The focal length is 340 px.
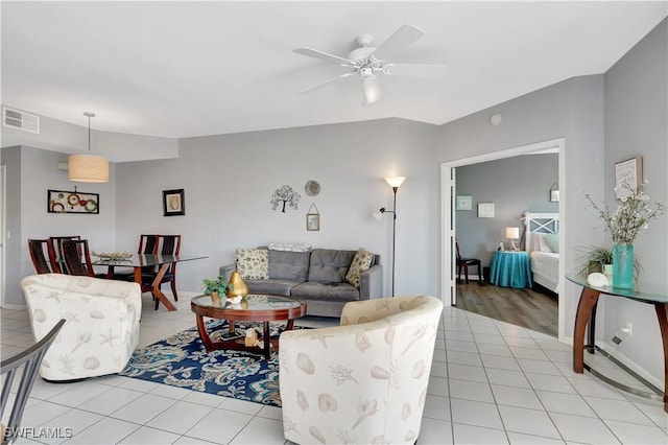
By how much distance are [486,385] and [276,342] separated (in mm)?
1863

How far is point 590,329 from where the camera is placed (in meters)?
3.12

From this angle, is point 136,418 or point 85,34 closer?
point 136,418

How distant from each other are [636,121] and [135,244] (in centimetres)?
703

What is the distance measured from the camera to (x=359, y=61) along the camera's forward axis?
2545 millimetres

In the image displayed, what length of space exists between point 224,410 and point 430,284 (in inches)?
129

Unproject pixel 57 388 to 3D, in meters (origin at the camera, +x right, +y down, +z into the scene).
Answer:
(-2.04, 1.23, 2.49)

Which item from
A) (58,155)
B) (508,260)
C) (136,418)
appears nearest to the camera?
(136,418)

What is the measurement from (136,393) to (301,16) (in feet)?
9.62

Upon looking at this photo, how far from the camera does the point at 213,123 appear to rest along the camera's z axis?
16.2 feet

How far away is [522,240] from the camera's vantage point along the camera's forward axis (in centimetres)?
673

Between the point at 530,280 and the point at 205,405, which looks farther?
the point at 530,280

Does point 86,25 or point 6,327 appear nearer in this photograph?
point 86,25

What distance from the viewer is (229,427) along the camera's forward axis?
2023 millimetres

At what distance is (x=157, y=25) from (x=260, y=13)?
2.64 ft

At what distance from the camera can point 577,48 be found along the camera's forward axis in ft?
9.29

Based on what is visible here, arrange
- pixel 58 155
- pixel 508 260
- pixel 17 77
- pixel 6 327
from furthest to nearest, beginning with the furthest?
pixel 508 260, pixel 58 155, pixel 6 327, pixel 17 77

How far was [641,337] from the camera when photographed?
8.95ft

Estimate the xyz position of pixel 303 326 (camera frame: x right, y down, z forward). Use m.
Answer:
(-0.37, 1.23, 3.98)

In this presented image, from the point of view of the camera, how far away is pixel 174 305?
5.03 metres

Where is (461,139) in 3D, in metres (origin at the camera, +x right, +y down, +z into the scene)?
(1.72, -1.12, 4.53)

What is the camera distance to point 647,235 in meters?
2.71

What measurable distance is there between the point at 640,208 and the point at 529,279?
157 inches
